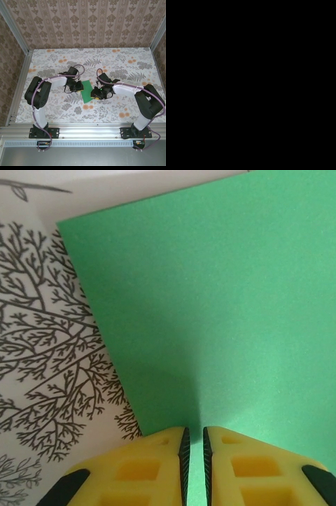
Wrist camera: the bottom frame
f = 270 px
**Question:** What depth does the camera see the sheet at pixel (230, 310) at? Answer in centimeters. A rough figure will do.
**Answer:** Along the camera's viewing axis, the sheet at pixel (230, 310) is 8 cm out.

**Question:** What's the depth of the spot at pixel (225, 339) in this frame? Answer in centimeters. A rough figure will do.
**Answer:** The spot at pixel (225, 339) sits 8 cm from the camera.

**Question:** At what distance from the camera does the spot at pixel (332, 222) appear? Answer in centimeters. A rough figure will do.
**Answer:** The range from the camera to the spot at pixel (332, 222) is 9 cm.

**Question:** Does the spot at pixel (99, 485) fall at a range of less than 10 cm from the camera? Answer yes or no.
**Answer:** yes

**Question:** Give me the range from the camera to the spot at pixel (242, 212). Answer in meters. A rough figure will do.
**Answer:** The spot at pixel (242, 212) is at a depth of 0.07 m.

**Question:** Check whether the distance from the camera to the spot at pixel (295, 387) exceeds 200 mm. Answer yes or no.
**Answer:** no

